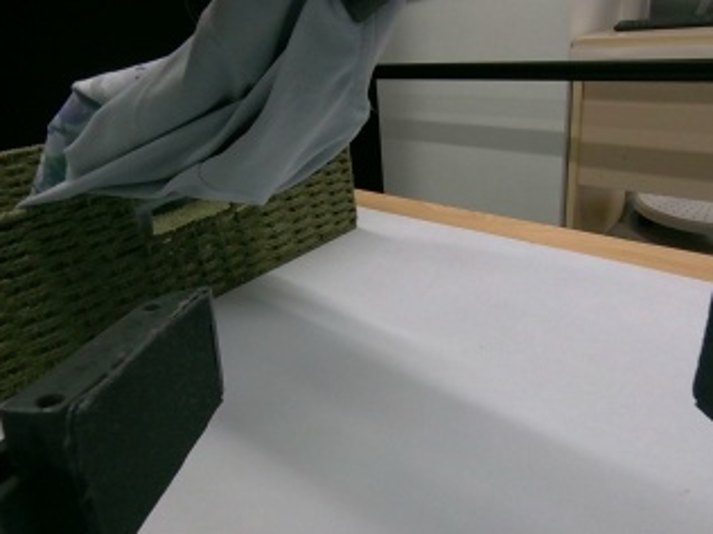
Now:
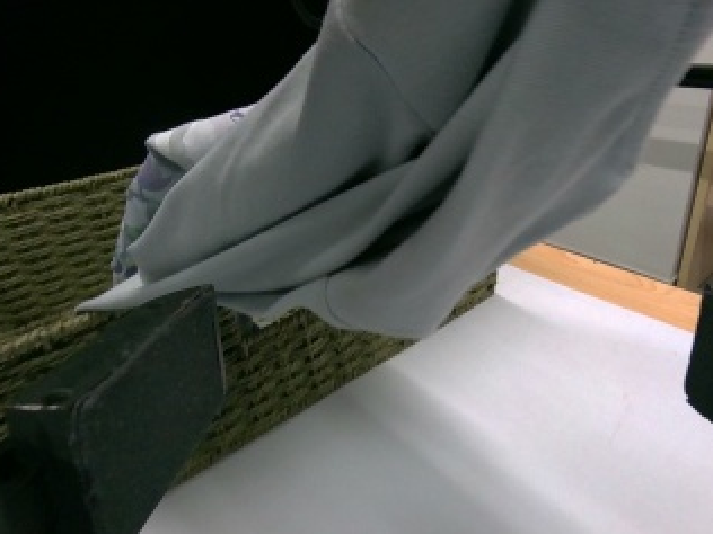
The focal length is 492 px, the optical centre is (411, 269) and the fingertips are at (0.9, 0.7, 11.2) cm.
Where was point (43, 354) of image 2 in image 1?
out of view
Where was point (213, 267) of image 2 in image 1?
[128, 159]
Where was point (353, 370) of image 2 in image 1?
[239, 276]
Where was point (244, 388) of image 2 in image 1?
[150, 279]
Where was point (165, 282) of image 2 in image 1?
[92, 175]
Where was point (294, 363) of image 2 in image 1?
[189, 265]
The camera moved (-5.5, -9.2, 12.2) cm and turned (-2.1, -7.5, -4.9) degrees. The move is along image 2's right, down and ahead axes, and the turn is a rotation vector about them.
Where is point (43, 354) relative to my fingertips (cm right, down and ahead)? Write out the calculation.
Match in image 1: out of view, so can't triangulate
Depth ≈ 21.4 cm
Right of the camera ≈ -16.2 cm
Down from the camera ≈ 3.8 cm
From the fingertips = (right, down, depth) − fingertips = (-16.2, 3.8, 21.4) − (0.9, 0.7, 11.2) = (-17.1, 3.1, 10.2) cm
Would the fingertips close on that exact spot? no
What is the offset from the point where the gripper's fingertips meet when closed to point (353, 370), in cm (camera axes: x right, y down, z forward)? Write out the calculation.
Match in image 1: (239, 276)
Lens distortion: small
Corrected for the turn = (239, 276) rotated by (2.1, 7.5, 4.9) degrees = (309, 247)
Disparity in y = 247 − 370 = -123 px
Pixels from centre = 247 − 269 = -22 px
Depth = (focal length × move down − pixels from centre × move ahead) / disparity = (492 × (-9.2) − (-22) × 12.2) / (-123) = (-4526.4 − (-268.4)) / (-123) = -4258 / (-123) = 34.6 cm
Right of the camera = (x − centre x) × depth / focal length = (353 − 411) × 34.6 / 492 = -4.1 cm
Down from the camera = (y − centre y) × depth / focal length = (370 − 269) × 34.6 / 492 = 7.1 cm
From the fingertips = (right, down, depth) − fingertips = (-4.1, 7.1, 34.6) − (0.9, 0.7, 11.2) = (-5.0, 6.4, 23.4) cm
Would the fingertips close on that exact spot? no
